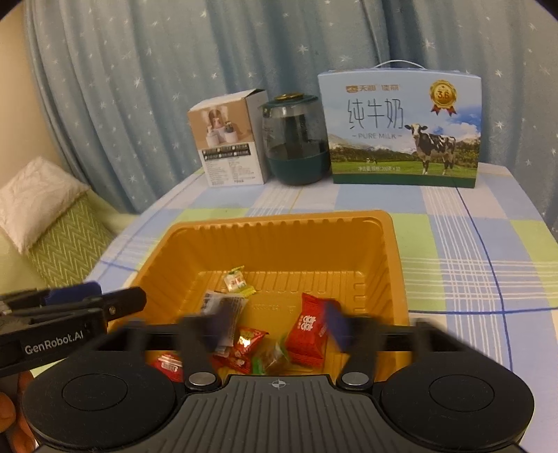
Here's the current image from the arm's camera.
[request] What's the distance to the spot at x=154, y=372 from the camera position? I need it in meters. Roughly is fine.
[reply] 0.06 meters
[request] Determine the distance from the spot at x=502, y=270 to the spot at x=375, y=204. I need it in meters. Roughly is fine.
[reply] 0.22 meters
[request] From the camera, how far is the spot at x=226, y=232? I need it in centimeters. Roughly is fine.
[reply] 30 centimeters
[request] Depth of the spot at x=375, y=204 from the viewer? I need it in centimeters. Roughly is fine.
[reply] 39 centimeters
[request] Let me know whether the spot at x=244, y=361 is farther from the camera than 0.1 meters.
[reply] yep
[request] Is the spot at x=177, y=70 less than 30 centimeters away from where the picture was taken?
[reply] nope
